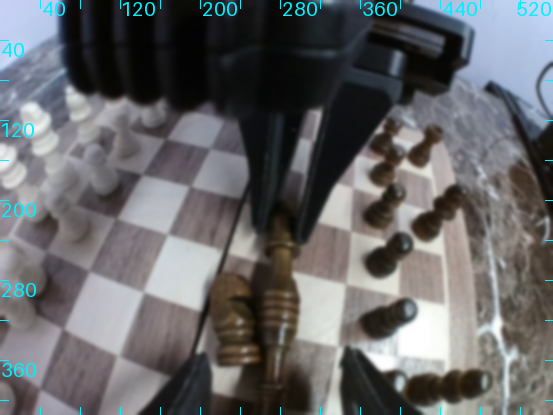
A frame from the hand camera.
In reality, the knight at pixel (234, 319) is 1.7 cm wide.
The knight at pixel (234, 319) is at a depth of 10.4 cm.
